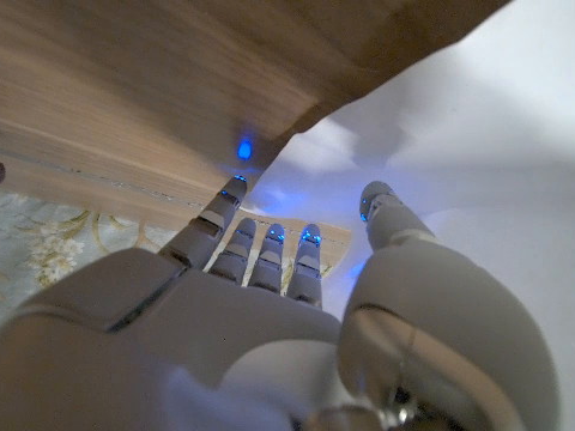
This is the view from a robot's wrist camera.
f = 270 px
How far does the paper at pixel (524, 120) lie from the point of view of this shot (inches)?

approx. 4.0 in

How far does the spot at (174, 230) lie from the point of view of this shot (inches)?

approx. 21.0 in

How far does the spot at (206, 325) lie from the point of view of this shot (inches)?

approx. 2.4 in

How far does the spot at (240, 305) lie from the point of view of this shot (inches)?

approx. 2.6 in

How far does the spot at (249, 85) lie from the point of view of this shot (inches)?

approx. 4.4 in

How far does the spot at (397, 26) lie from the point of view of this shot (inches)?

approx. 3.1 in

